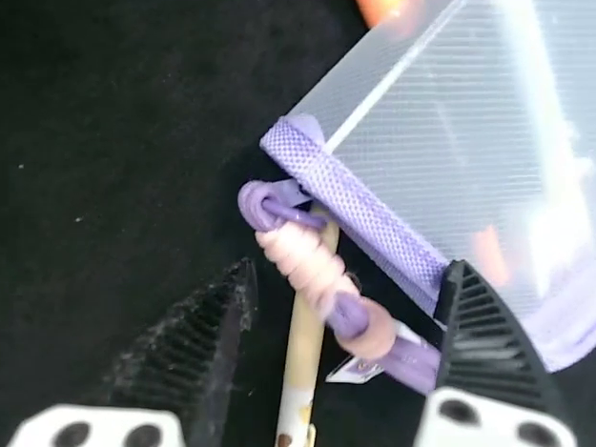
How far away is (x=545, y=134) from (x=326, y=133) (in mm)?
90

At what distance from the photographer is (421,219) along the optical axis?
15.4 cm

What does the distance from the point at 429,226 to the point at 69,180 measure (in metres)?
0.116

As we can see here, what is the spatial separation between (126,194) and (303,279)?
55 millimetres

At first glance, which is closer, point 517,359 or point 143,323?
point 517,359

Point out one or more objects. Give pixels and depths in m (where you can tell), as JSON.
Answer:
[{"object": "pale wooden stick", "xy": [301, 364], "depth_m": 0.145}, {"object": "pink coiled cord", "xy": [309, 259]}]

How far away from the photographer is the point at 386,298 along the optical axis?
0.159m

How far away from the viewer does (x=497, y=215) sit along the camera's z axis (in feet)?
0.538

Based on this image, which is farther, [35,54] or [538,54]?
[538,54]

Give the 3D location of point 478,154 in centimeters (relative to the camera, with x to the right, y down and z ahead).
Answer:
(6.5, -2.5, 15.6)

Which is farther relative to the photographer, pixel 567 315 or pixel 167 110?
pixel 567 315

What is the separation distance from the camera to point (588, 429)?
21.5cm

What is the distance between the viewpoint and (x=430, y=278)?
0.412 ft

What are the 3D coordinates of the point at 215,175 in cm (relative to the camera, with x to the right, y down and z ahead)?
(-2.5, -1.4, 12.9)

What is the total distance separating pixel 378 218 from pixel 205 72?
0.213 ft

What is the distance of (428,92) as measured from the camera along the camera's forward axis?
5.70 inches

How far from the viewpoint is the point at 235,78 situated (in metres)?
0.125

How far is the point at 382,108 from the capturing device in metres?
0.141
